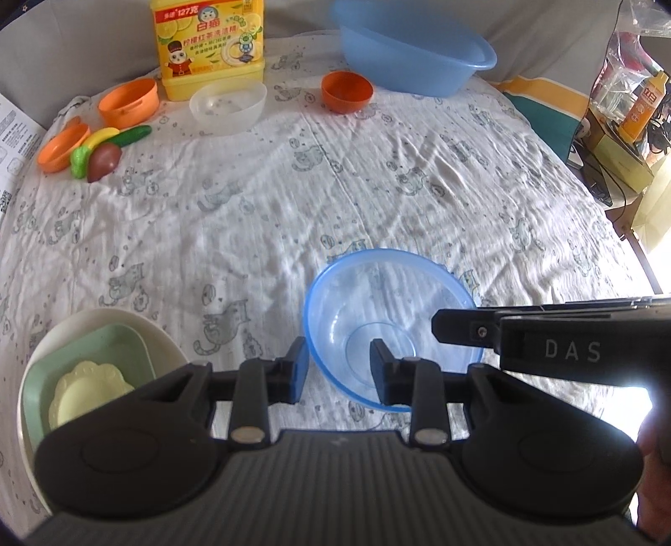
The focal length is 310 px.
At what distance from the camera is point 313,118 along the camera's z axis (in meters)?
0.35

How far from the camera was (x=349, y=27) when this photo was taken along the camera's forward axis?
0.32 meters

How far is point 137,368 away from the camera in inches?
6.80

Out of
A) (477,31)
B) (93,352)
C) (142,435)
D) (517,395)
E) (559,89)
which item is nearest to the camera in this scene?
(142,435)

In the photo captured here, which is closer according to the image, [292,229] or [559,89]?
[292,229]

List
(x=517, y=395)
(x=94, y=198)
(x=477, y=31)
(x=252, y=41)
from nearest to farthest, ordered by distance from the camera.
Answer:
1. (x=517, y=395)
2. (x=94, y=198)
3. (x=252, y=41)
4. (x=477, y=31)

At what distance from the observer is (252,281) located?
230 mm

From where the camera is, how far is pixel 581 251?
0.965 feet

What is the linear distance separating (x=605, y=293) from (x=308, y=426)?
1.162ft

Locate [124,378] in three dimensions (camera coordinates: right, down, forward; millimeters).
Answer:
(-150, 76, 171)

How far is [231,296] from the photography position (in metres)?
0.22

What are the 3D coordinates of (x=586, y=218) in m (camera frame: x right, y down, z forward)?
(0.347, -0.072, 0.332)

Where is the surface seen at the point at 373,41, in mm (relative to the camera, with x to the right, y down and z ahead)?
(45, -291, 319)

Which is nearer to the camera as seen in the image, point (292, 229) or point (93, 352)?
point (93, 352)

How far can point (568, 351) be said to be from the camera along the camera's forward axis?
2.87 inches

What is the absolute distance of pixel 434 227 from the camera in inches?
10.93

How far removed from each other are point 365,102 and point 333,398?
1.061 feet

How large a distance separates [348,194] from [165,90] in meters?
0.32

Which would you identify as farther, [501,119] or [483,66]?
[501,119]

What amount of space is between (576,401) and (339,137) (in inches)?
14.55

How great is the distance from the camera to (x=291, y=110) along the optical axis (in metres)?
0.35

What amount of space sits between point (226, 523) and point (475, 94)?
23.66 inches

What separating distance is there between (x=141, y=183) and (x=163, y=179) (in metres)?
0.03
